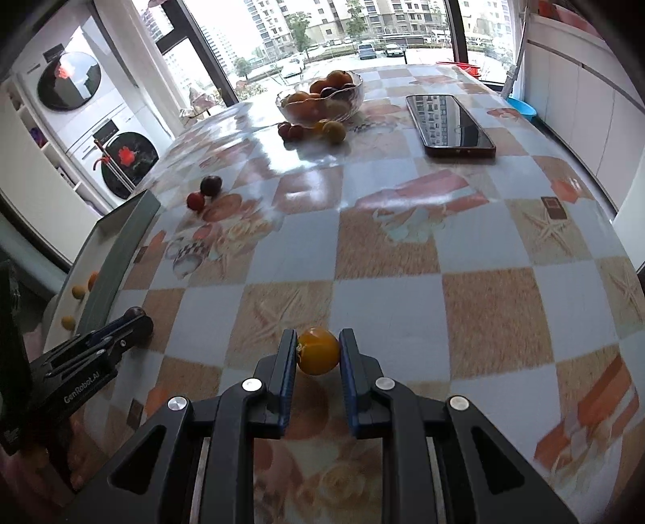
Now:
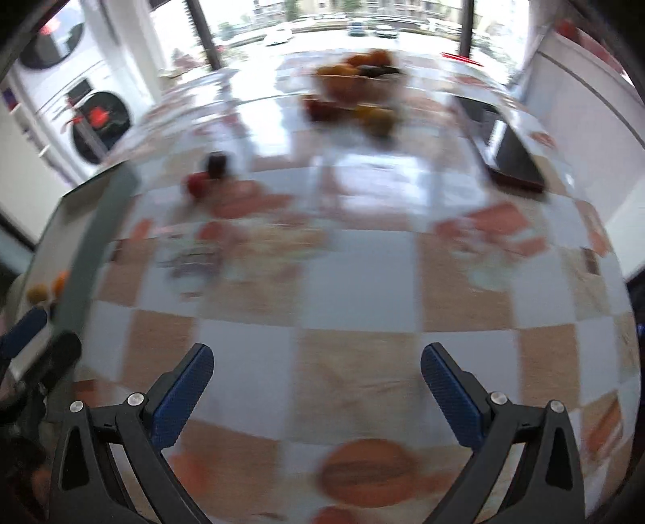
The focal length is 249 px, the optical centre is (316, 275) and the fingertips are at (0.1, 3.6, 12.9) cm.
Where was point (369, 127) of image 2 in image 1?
[326, 139]
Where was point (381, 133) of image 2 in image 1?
[335, 141]
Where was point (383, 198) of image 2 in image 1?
[322, 189]
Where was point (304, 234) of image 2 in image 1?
[261, 223]
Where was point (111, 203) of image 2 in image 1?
[136, 222]
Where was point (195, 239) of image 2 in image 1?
[193, 238]
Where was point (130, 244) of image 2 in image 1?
[149, 249]
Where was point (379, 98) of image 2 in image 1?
[338, 113]
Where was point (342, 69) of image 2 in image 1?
[302, 95]
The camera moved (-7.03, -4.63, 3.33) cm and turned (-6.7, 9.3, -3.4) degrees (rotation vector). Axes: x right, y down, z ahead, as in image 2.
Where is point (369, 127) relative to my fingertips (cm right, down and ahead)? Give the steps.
Same point in image 1: (326, 139)
Lens distortion: too large to triangulate
Depth by eye ≈ 19.6 cm
Right of the camera ≈ 4.9 cm
Down from the camera ≈ -13.6 cm
From the fingertips = (right, down, depth) − fingertips = (4.9, -13.6, 19.6) − (0.1, 3.6, 12.9) = (4.8, -17.2, 6.7) cm
Between the fingers? no
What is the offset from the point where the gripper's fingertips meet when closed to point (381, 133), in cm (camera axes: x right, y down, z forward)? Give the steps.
Same point in image 1: (335, 141)
Lens distortion: too large to triangulate
Depth by eye ≈ 19.1 cm
Right of the camera ≈ 5.9 cm
Down from the camera ≈ -12.7 cm
From the fingertips = (right, down, depth) − fingertips = (5.9, -12.7, 19.1) − (0.1, 3.6, 12.9) = (5.8, -16.3, 6.2) cm
Between the fingers? no
